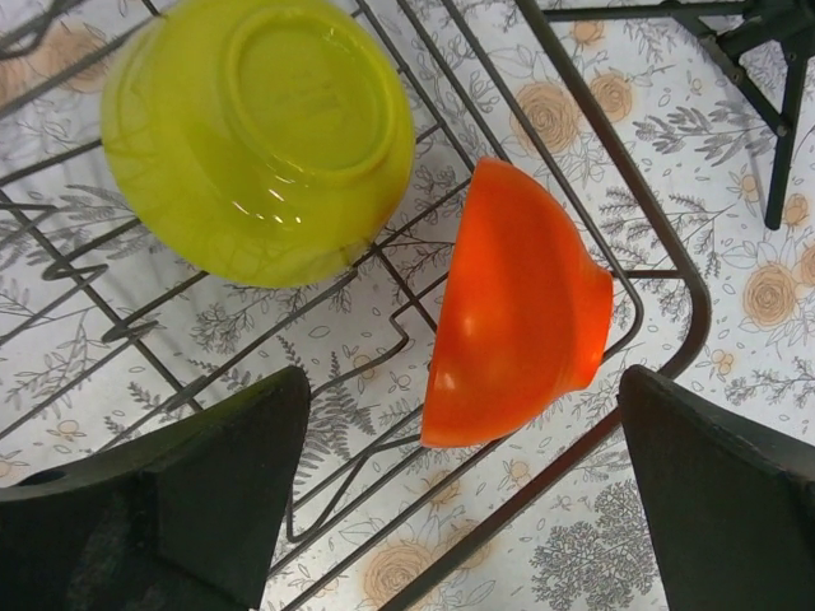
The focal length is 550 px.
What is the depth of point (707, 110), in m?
0.32
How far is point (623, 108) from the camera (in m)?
0.31
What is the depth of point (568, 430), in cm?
32.0
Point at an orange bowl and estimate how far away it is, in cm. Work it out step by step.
Pixel: (530, 292)
Opposite edges: (501, 435), (550, 194)
Apparent size = √((550 - 501)² + (435 - 194)²) = 246 px
Actual size ≈ 8.4 cm
Depth = focal length × actual size / apparent size = 550 × 8.4 / 246 = 18.8 cm
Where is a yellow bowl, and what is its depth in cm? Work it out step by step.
Pixel: (256, 120)
Opposite edges: (103, 143), (413, 143)
Apparent size = 413 - 103 = 310 px
Actual size ≈ 10.3 cm
Depth = focal length × actual size / apparent size = 550 × 10.3 / 310 = 18.3 cm
